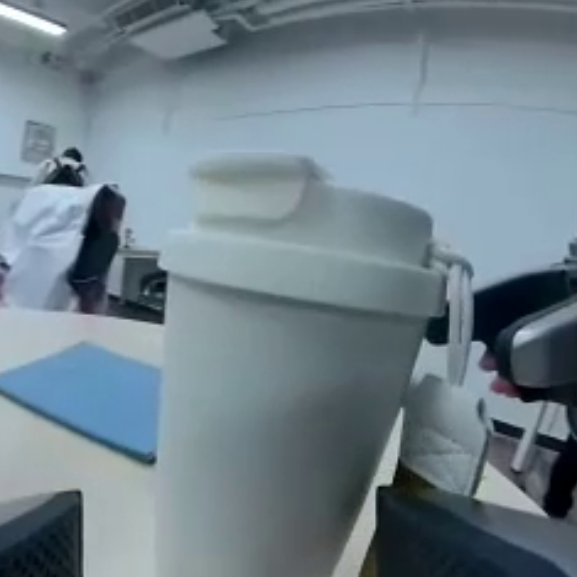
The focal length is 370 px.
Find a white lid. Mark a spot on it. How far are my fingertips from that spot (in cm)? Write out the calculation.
Where the fingertips would meet: pixel (261, 486), depth: about 11.0 cm
White lid: pixel (271, 229), depth: about 8.2 cm
Ahead = object depth - fingertip depth = 8.2 - 11.0 = -2.8 cm
Right of the fingertips: about 0.0 cm
Down from the fingertips: about -7.3 cm
Distance = sqrt(ahead^2 + right^2 + down^2) = sqrt((-2.8)^2 + 0.0^2 + (-7.3)^2) = 7.8 cm
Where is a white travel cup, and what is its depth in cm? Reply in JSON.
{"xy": [303, 300], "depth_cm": 7.9}
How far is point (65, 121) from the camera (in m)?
4.541
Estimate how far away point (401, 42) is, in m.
2.415
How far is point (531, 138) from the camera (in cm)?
196.2
